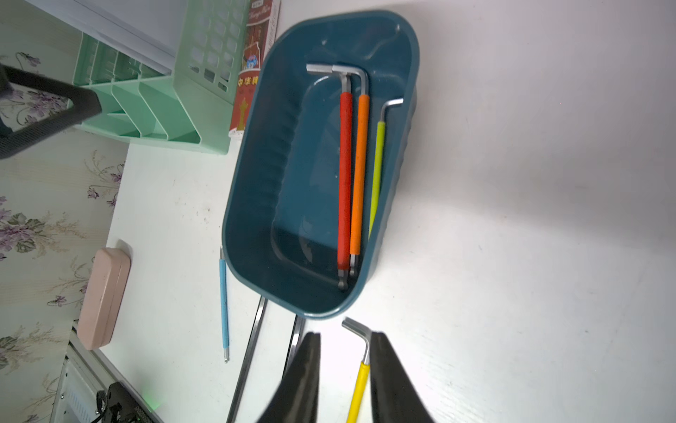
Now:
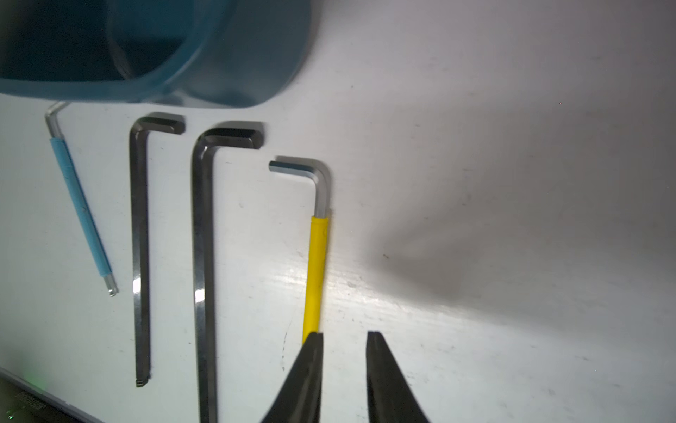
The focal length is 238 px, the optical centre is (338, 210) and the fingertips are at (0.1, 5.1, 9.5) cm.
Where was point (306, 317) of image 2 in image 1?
[349, 420]
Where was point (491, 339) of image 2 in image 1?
out of view
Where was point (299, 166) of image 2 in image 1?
[358, 331]
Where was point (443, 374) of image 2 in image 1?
out of view
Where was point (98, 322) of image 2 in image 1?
[209, 375]
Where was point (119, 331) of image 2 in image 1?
[221, 387]
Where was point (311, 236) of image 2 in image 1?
[358, 375]
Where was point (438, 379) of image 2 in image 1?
out of view
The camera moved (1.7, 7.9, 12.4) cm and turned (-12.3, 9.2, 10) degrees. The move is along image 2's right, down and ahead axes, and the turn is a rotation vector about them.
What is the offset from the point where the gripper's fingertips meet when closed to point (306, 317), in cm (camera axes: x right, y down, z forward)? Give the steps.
Match in image 1: (349, 420)
Lens distortion: small, but non-square pixels can throw off triangulation
Depth by eye ≈ 14.1 cm
Right of the camera ≈ -1.9 cm
Down from the camera ≈ 5.9 cm
From the fingertips = (right, down, depth) − fingertips = (-1.9, 5.9, 14.1) − (0.1, 5.1, 9.5) = (-2.0, 0.8, 4.6) cm
Would closing now pinch that exact spot? no
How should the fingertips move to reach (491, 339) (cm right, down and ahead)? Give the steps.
Match in image 1: out of view, so can't triangulate
Depth by eye ≈ 11.9 cm
Right of the camera ≈ 7.7 cm
Down from the camera ≈ 6.0 cm
From the fingertips = (right, down, depth) − fingertips = (7.7, 6.0, 11.9) − (0.1, 5.1, 9.5) = (7.6, 0.9, 2.4) cm
Would closing now pinch that exact spot? no
